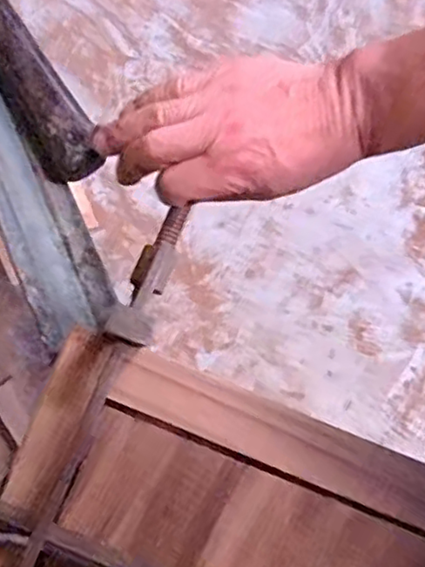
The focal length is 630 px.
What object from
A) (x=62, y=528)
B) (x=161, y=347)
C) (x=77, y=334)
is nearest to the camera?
(x=62, y=528)

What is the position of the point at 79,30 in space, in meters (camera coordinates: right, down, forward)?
(-0.263, -0.502, 1.205)

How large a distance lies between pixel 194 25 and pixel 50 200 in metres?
0.947

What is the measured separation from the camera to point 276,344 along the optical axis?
1.147 m

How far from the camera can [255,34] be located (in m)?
1.255

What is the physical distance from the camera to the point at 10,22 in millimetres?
416

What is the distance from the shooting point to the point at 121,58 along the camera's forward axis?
1.213 metres

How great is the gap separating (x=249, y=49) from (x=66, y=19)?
0.370 metres

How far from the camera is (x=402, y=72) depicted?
0.341m

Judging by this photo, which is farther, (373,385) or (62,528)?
(373,385)

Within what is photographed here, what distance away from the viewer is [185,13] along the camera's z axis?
1.237 meters

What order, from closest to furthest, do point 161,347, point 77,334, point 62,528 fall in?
point 62,528 < point 77,334 < point 161,347

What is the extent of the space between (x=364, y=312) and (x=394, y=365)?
10.3 centimetres

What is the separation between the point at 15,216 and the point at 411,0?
1.155m

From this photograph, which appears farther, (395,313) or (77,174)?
(395,313)

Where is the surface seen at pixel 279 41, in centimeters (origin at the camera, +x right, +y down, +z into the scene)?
(13.3, -48.6, 126.2)

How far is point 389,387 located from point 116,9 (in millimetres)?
884

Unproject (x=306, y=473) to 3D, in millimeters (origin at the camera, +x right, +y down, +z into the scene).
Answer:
(52, 108, 378)

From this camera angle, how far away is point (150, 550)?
35.3 centimetres

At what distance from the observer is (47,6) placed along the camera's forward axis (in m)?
1.210

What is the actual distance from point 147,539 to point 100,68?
3.391 feet

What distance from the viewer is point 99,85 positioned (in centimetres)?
119.7

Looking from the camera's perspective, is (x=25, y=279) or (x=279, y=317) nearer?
(x=25, y=279)
